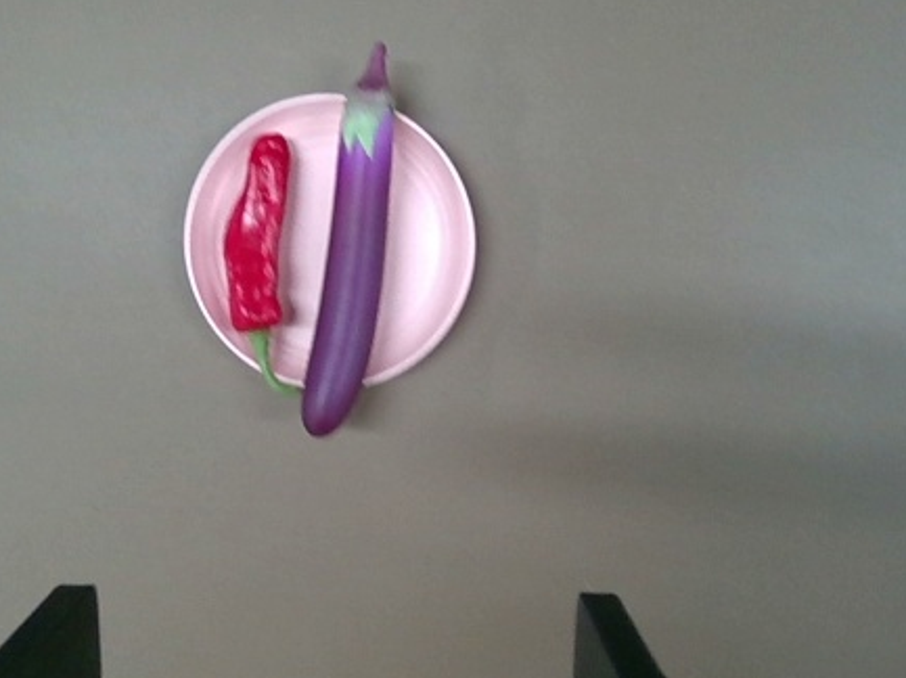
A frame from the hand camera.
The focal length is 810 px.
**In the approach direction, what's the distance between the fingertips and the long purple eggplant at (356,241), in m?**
roughly 0.362 meters

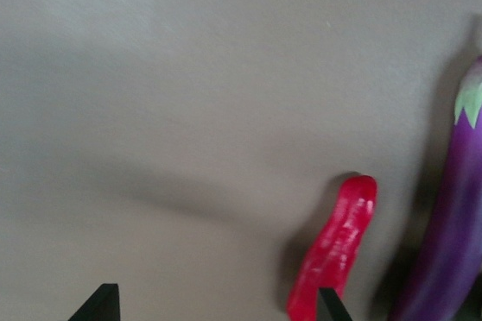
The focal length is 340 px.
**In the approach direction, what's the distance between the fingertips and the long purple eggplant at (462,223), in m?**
roughly 0.068 meters

